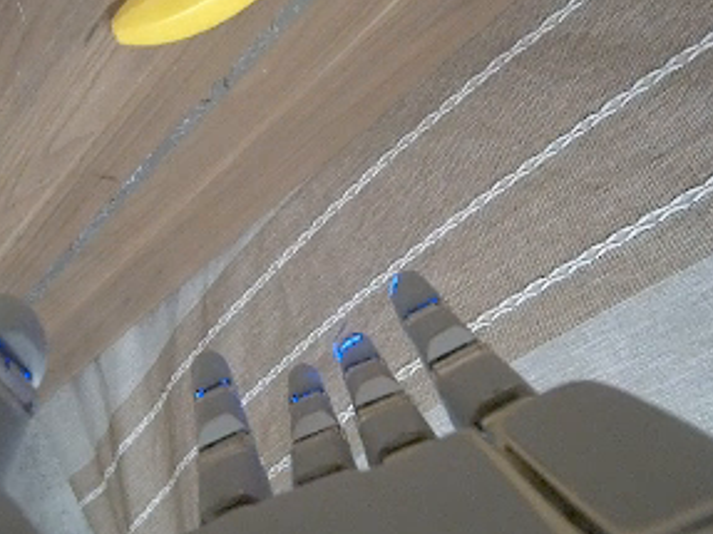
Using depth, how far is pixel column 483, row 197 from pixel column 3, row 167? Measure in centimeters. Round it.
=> Around 47 centimeters
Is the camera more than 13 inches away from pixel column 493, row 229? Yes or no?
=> Yes
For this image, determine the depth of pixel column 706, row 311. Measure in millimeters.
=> Around 568 millimeters
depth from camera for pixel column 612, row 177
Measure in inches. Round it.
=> Around 24 inches
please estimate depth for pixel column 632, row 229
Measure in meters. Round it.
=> Around 0.59 meters
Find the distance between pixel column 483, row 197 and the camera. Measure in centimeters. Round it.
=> Around 65 centimeters
